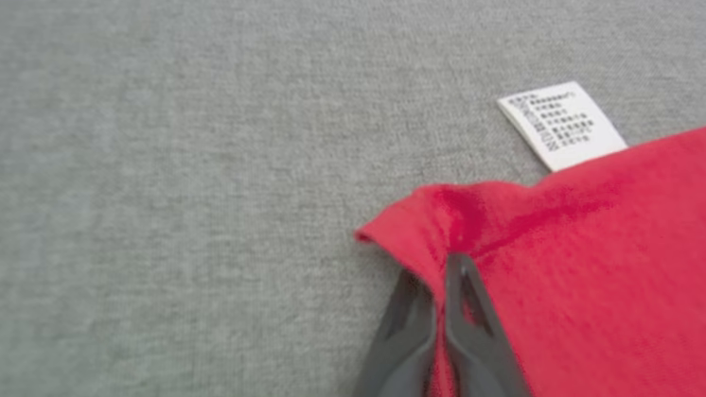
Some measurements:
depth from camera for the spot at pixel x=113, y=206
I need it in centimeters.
The spot at pixel x=113, y=206 sits about 10.7 cm away.

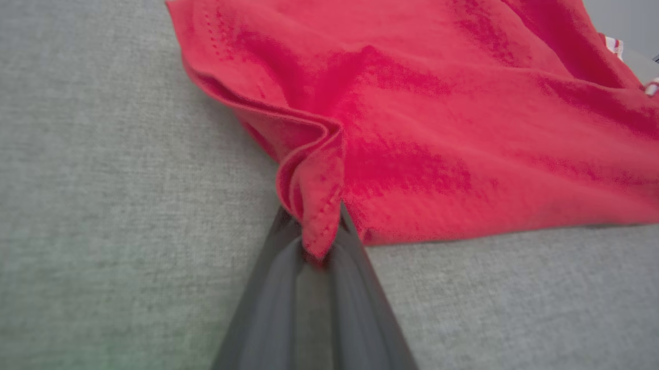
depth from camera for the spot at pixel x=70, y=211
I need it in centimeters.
The spot at pixel x=70, y=211 sits about 7.3 cm away.

